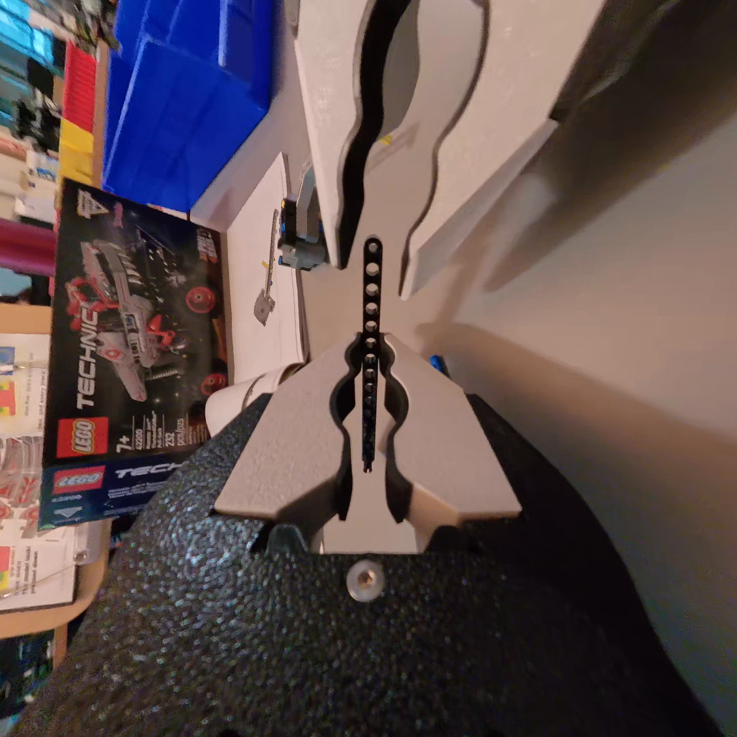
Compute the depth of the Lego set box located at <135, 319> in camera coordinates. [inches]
11.7
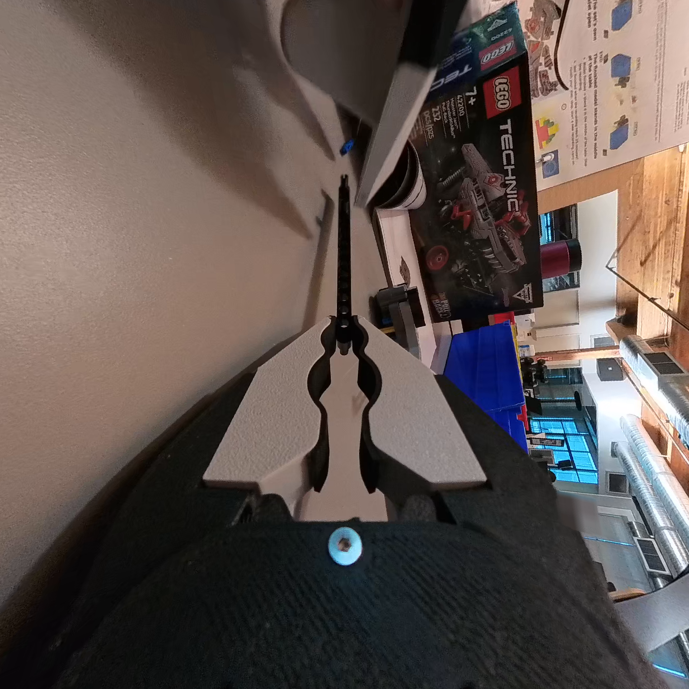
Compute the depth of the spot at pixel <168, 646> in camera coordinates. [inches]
1.6
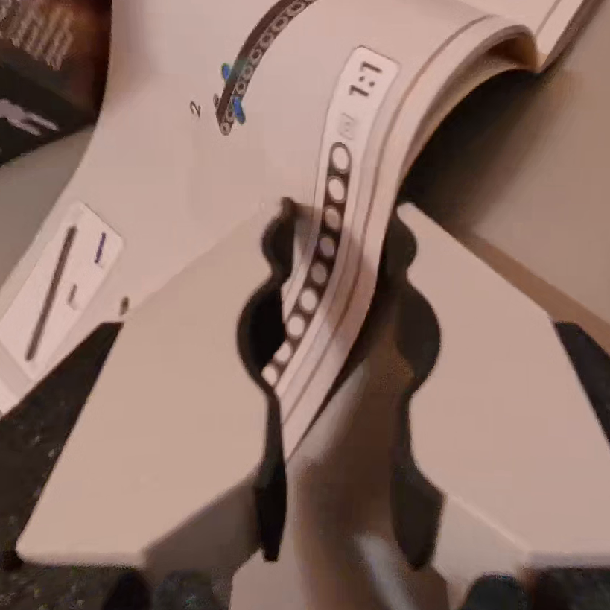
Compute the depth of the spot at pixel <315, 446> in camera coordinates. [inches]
6.1
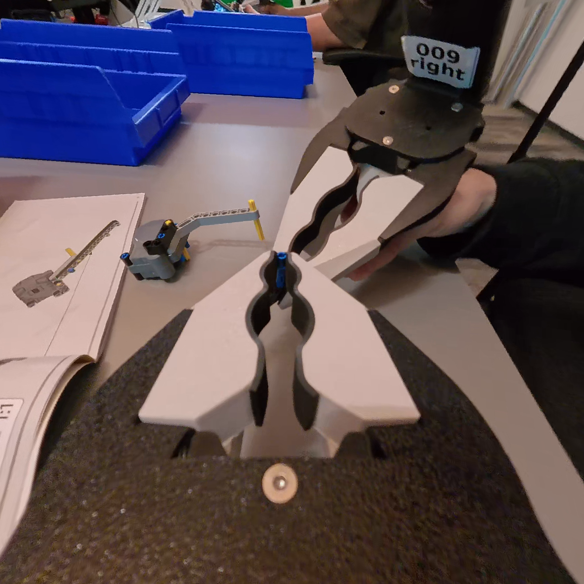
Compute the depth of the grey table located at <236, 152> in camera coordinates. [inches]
15.2
